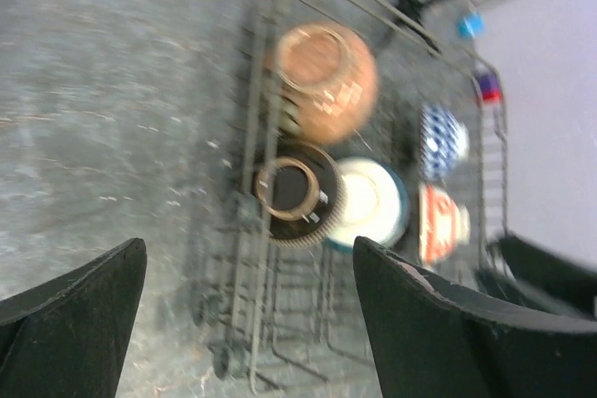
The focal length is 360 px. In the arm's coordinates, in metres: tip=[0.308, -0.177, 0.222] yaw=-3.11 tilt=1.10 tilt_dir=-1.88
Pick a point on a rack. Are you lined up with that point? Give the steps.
Rack: at (254, 274)
Spot straight below the gripper: (123, 243)
Error right in the picture ≈ 0.143 m
Error up in the picture ≈ -0.036 m
Picture right, in the arm's axes = (cos(yaw), sin(yaw)) = (cos(-3.11), sin(-3.11)) = (-1.000, -0.032)
Picture up, in the arm's axes = (-sin(yaw), cos(yaw)) = (0.032, -1.000)
Move = error right × picture right + error up × picture up = 0.143 × (-1.000, -0.032) + (-0.036) × (0.032, -1.000) = (-0.144, 0.031) m
Goal = tip + move = (0.308, -0.177) + (-0.144, 0.031) = (0.164, -0.146) m
Distance to move = √((-0.144)² + 0.031²) = 0.147 m
Lined up (within 0.02 m)? 0.147 ≥ 0.02, so no
